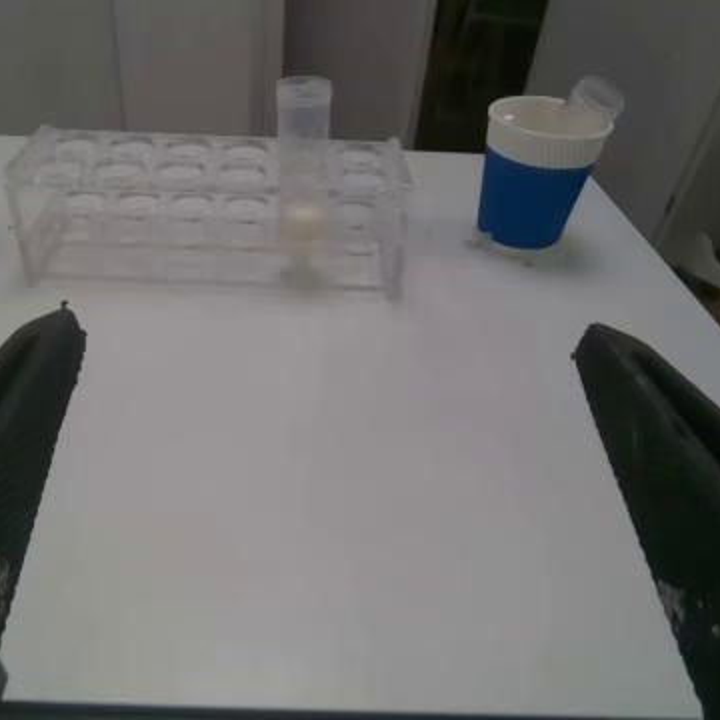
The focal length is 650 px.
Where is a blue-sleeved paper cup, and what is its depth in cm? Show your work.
Pixel: (541, 151)
Opposite edges: (492, 245), (559, 100)
Span in pixels = √((559 − 492)² + (245 − 100)²) = 160 px
Real span ≈ 10.6 cm
Depth = focal length × real span ÷ span in pixels = 650 × 10.6 ÷ 160 = 43.1 cm
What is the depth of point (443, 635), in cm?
24.3
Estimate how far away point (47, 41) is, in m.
1.275
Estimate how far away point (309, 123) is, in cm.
36.5
